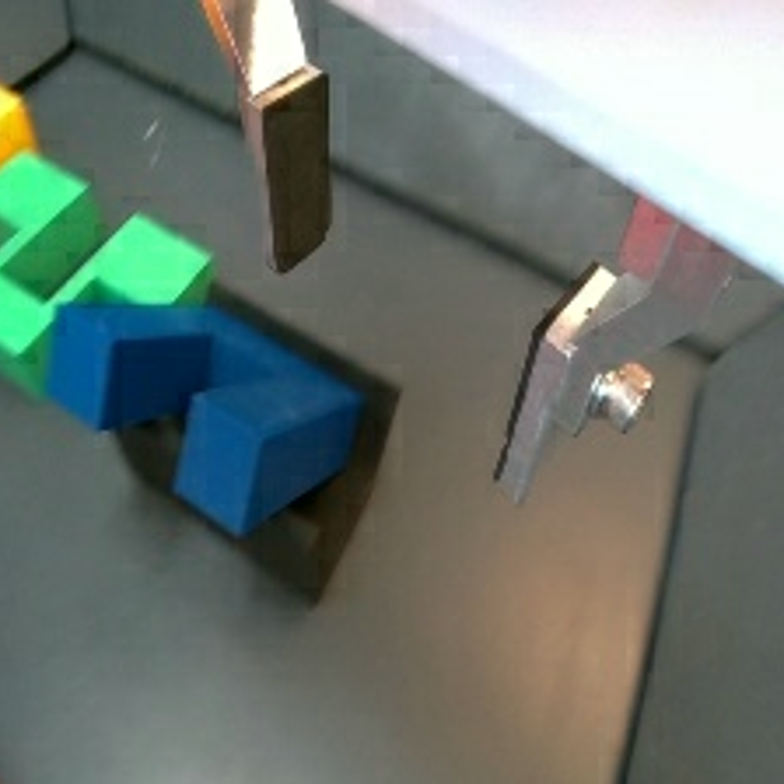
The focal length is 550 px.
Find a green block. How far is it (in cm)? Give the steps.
Pixel: (43, 225)
Edge pixels: (14, 379), (100, 227)
Span in the image = sqrt((100 - 14)^2 + (379 - 227)^2) = 175 px
Actual span ≈ 10.7 cm
Distance = focal length * actual span / span in the image = 550 * 10.7 / 175 = 33.6 cm
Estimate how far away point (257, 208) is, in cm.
39.5
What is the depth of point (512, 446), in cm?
13.2
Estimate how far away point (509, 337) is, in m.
0.348
